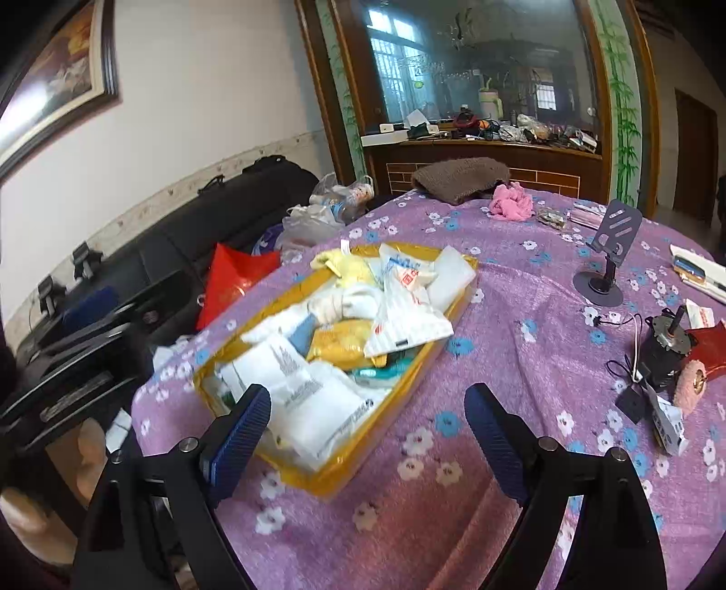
From this vantage point, how far off is point [546, 174]? [cm]
=> Somewhere near 87.4cm.
does point [574, 150] exceed 30cm in distance from the camera
=> Yes.
Is the camera closer to point [316, 155] than to point [168, 109]?
=> No.
Taking depth into account, what's the distance between point [346, 443] and point [336, 439]? [cm]
=> They're about 2.6cm apart.
How far apart, point to point, are point [395, 260] and point [168, 109]? [cm]
=> Just about 148.4cm.
